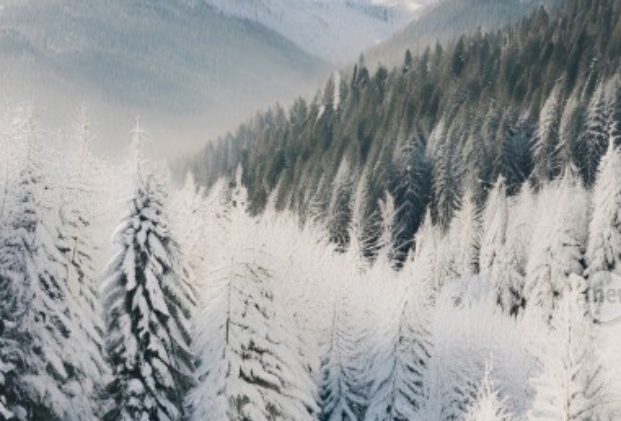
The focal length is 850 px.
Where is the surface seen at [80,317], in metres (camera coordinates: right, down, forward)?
(-10.02, 4.66, 36.80)

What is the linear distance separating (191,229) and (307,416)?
21.3m

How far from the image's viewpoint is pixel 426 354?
1750 inches

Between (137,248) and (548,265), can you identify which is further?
(548,265)

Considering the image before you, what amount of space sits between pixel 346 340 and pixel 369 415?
5937 millimetres

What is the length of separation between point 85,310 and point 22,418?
5.74m

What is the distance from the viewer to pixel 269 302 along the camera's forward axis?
122 feet

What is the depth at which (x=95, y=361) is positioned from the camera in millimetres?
38210

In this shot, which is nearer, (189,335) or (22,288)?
(22,288)

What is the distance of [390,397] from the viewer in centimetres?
4236

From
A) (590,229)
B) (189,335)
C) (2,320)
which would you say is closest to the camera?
(2,320)

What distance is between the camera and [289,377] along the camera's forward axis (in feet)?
121

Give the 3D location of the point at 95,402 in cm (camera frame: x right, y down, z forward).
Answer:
(-1012, 900, 3934)

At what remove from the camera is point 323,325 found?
51604 millimetres

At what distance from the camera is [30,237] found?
115ft

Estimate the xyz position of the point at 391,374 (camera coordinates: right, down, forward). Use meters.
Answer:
(4.17, 8.39, 43.16)

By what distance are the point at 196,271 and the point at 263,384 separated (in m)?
17.5

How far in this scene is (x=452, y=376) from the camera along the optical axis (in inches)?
1783

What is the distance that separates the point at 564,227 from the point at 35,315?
53.6 m

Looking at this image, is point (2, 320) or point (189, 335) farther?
point (189, 335)

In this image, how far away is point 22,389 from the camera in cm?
3387

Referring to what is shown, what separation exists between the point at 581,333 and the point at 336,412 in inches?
1029

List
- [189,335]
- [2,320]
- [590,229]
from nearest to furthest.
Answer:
[2,320] → [189,335] → [590,229]
